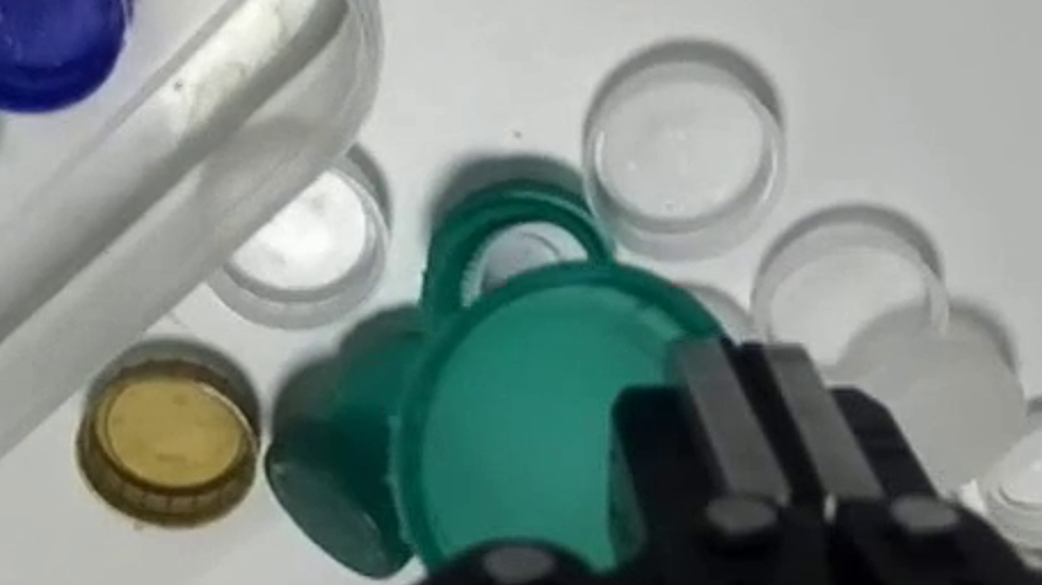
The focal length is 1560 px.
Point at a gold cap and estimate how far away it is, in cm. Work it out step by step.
Pixel: (170, 421)
Edge pixels: (78, 441), (257, 441)
Size in the image = 257 - 78 = 179 px
Physical size ≈ 3.9 cm
Distance = focal length × physical size / size in the image = 1560 × 3.9 / 179 = 34.0 cm
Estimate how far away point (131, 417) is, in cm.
34.7
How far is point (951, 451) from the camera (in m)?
0.34
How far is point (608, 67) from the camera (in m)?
0.31
